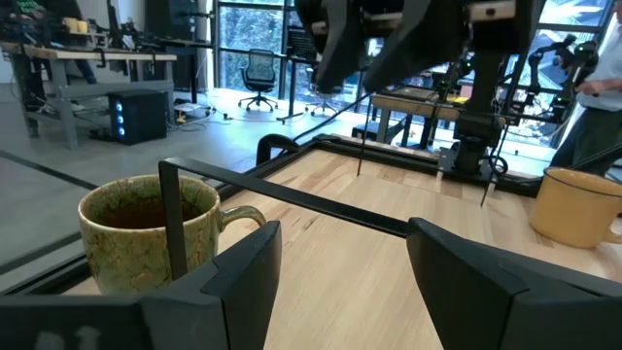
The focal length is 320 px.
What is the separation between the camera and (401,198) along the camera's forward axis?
0.581 meters

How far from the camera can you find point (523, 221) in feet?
1.783

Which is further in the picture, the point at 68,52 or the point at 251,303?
the point at 68,52

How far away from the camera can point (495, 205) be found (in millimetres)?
594

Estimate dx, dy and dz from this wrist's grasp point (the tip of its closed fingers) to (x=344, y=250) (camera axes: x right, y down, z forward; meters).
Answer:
(0.029, 0.074, 0.297)

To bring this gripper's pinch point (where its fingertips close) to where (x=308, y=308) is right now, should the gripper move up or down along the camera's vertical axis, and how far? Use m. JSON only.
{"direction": "down", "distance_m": 0.109}

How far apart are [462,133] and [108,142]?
3.789 m

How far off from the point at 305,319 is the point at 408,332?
97 mm

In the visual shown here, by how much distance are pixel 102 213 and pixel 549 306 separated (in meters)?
0.283

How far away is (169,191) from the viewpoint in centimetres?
15.7

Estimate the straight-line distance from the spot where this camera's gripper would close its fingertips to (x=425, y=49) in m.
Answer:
0.151

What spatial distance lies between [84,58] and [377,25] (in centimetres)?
357.5

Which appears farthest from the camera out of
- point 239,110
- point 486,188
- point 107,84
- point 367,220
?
point 239,110

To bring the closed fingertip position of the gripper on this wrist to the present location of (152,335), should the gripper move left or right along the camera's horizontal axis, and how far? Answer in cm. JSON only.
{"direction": "left", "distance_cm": 2.9}

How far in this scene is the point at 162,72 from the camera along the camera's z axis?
388.9 centimetres

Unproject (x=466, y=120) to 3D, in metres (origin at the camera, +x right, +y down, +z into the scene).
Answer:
(0.316, -0.121, 0.647)

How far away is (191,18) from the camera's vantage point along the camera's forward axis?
14.986 feet

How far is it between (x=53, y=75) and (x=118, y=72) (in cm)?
78.2

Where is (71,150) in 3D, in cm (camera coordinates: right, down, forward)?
(-242.6, -28.3, 311.1)

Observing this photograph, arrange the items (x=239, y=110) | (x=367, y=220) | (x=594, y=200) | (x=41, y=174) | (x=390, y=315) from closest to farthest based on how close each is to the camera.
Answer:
(x=367, y=220)
(x=390, y=315)
(x=594, y=200)
(x=41, y=174)
(x=239, y=110)

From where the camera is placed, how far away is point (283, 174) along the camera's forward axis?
0.639 metres

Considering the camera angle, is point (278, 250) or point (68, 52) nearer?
point (278, 250)

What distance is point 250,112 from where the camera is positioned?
5.294 metres

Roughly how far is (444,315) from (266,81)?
5235 millimetres

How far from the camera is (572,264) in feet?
1.414

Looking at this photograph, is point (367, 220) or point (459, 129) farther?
point (459, 129)

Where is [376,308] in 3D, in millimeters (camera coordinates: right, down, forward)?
(63, 131, 317)
